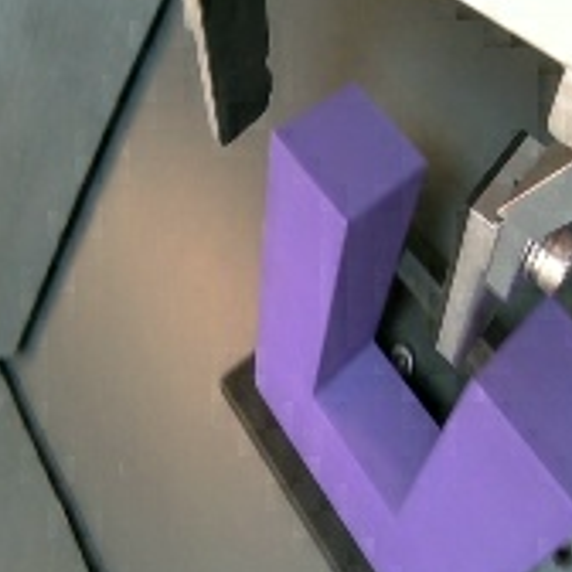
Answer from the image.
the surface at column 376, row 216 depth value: 5 inches
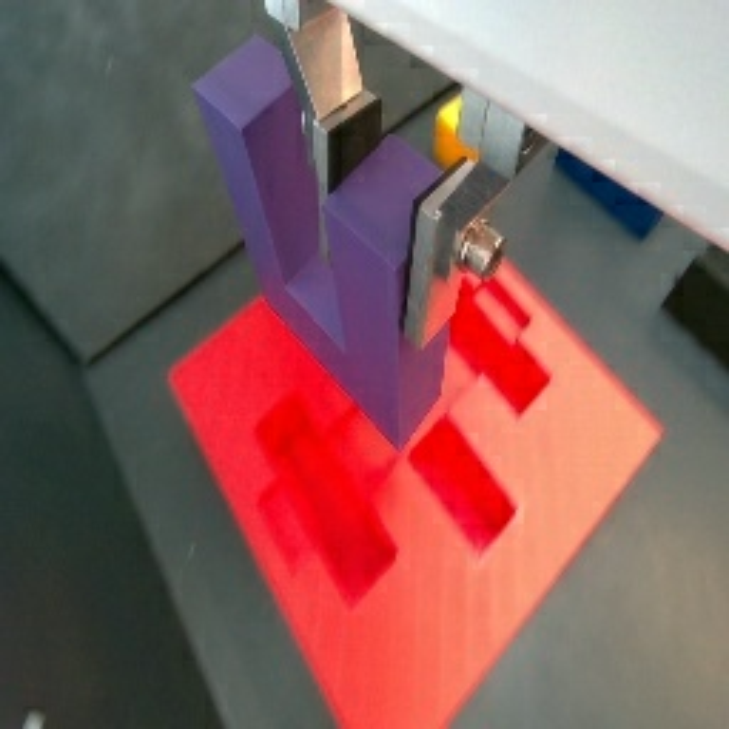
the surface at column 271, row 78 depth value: 6 inches
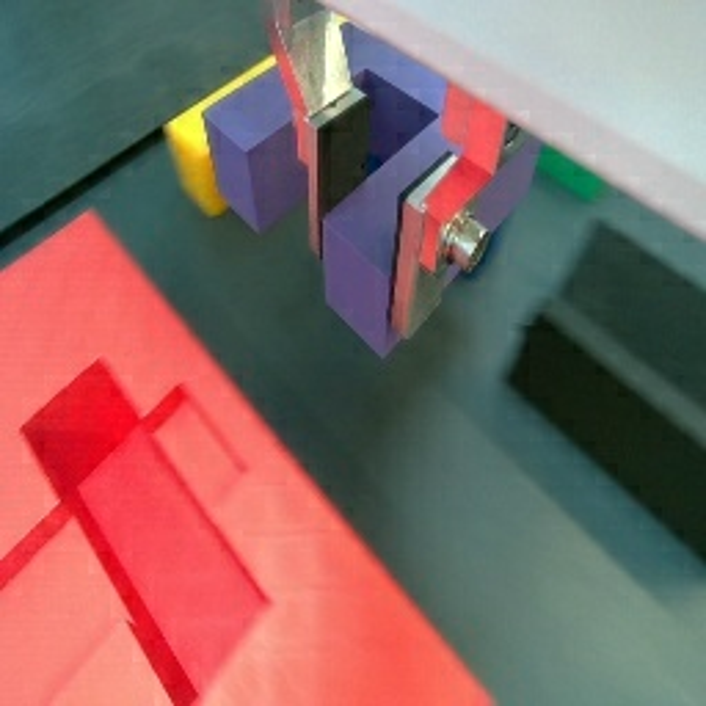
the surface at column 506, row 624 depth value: 7 inches
